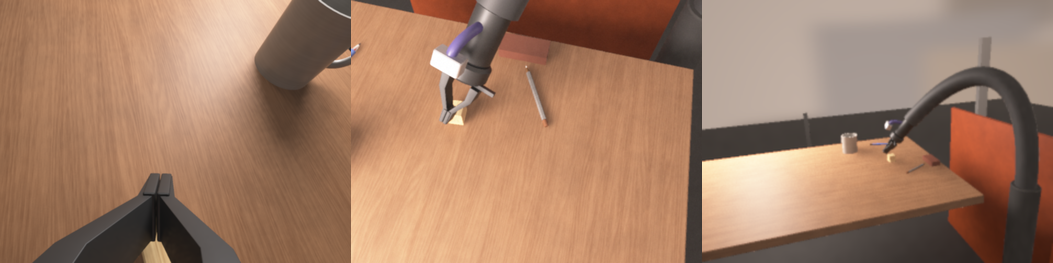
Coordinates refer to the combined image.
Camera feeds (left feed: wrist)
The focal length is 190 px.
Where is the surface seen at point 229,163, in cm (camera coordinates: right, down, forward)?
(5.0, 3.0, 17.5)

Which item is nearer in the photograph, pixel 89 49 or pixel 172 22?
pixel 89 49

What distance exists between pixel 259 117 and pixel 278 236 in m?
0.11

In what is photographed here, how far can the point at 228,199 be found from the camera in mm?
160

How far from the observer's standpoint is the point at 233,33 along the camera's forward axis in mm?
268

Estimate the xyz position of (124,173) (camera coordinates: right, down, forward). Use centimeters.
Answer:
(-4.2, 3.5, 15.5)

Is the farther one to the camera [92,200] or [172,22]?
[172,22]

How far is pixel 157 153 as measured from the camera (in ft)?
0.55

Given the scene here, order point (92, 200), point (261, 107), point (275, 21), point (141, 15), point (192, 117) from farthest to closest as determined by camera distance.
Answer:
1. point (275, 21)
2. point (141, 15)
3. point (261, 107)
4. point (192, 117)
5. point (92, 200)

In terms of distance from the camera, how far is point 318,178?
0.605 feet

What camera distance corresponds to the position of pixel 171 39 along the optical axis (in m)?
0.24

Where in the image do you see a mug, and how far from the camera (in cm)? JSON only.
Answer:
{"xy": [305, 42], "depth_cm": 18.4}

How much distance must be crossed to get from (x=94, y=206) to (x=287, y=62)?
9.23 inches

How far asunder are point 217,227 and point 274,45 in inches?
7.78

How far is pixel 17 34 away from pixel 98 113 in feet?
0.43

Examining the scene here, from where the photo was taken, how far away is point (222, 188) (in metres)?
0.16

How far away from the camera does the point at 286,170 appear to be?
0.18 metres

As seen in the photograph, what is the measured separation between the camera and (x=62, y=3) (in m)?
0.23
